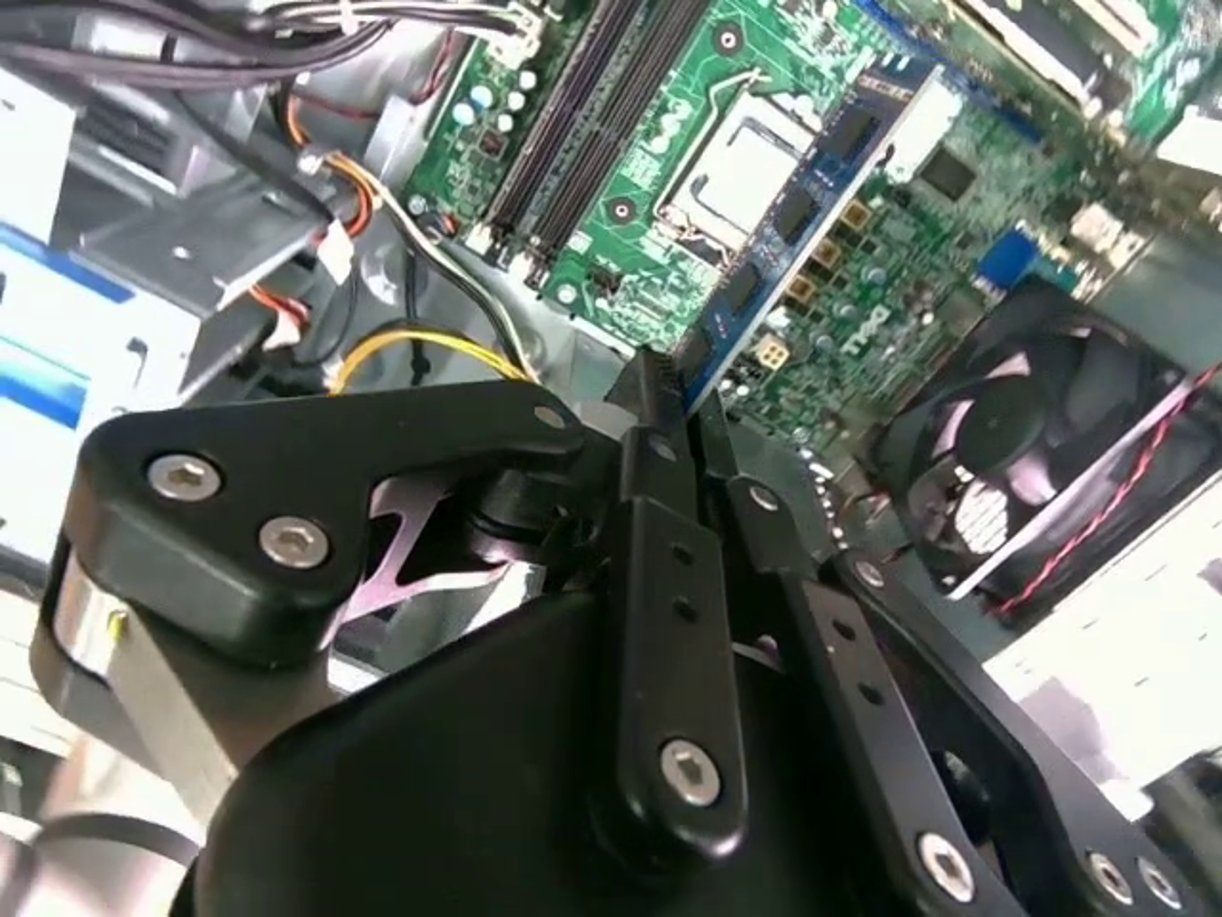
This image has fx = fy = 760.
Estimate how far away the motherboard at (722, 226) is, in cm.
29.8
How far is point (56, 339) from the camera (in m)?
0.181
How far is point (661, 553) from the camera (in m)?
0.091
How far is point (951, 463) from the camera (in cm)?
27.2
